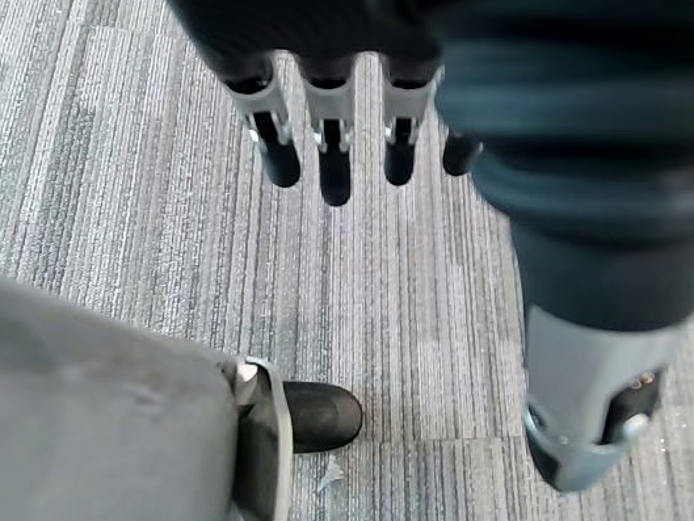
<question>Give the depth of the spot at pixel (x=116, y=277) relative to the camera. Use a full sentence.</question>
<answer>Seen from the camera, the spot at pixel (x=116, y=277) lies at a depth of 42.2 centimetres.</answer>
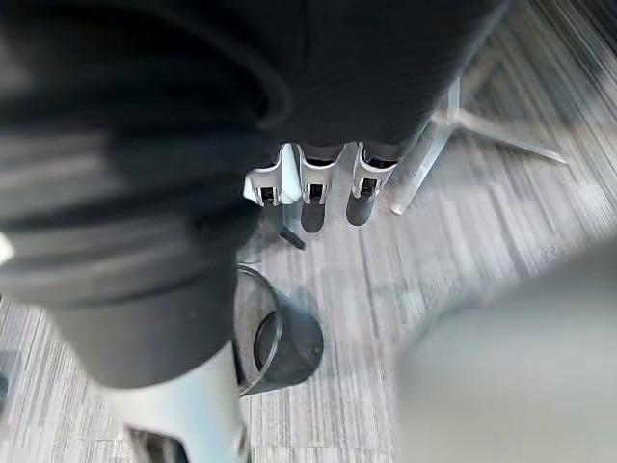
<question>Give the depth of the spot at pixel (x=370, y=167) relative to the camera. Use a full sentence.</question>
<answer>Seen from the camera, the spot at pixel (x=370, y=167) lies at a depth of 13.5 centimetres.</answer>
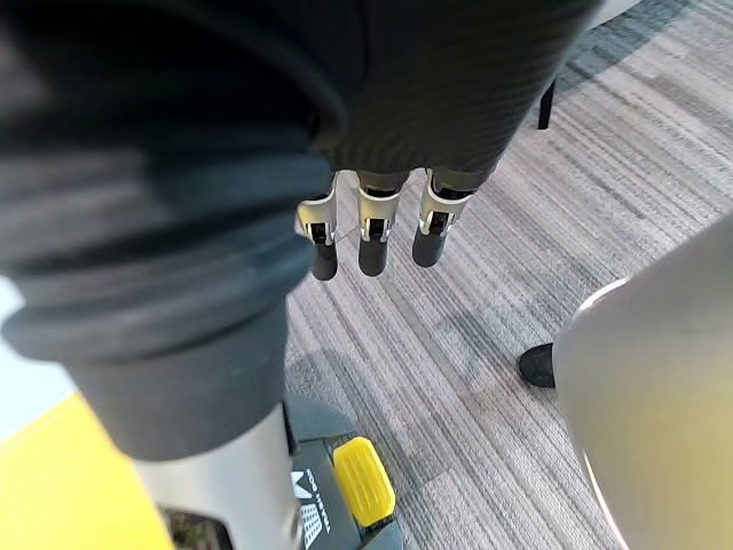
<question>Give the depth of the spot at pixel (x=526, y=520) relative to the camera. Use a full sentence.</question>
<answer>Seen from the camera, the spot at pixel (x=526, y=520) lies at a depth of 47.0 centimetres.</answer>
